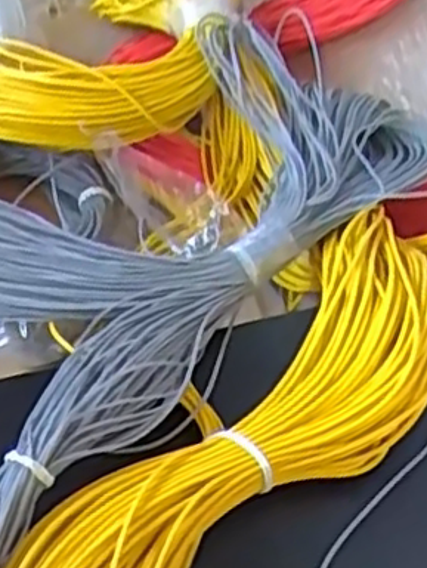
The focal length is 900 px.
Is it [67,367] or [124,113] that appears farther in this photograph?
[124,113]

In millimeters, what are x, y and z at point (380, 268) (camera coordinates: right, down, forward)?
(85, -7, 473)

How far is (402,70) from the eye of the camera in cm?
70.0

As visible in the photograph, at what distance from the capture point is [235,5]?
0.650 meters

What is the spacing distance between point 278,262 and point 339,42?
27.3 centimetres

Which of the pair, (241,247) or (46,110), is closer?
(241,247)

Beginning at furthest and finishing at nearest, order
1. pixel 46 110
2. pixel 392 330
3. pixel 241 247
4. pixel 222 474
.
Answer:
pixel 46 110
pixel 241 247
pixel 392 330
pixel 222 474

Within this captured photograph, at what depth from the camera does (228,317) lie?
0.479 meters

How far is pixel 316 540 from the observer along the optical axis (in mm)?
400

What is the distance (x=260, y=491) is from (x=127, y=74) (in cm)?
28.9

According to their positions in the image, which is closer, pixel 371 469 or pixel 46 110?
pixel 371 469

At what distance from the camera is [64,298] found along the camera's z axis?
471mm

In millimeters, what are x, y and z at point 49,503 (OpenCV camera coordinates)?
(-72, 97, 387)

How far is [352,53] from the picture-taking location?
708 millimetres

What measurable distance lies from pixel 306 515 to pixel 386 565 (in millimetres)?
40

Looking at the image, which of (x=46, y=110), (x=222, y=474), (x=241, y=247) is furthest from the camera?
(x=46, y=110)

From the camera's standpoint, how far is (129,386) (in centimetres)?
40.9

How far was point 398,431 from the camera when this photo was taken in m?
0.424

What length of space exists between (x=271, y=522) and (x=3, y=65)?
0.344 metres

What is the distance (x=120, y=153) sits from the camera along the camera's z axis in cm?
55.8

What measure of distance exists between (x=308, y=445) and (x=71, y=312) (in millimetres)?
145

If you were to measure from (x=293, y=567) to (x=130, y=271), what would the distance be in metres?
0.171

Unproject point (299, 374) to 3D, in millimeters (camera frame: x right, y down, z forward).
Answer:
(40, 43, 430)
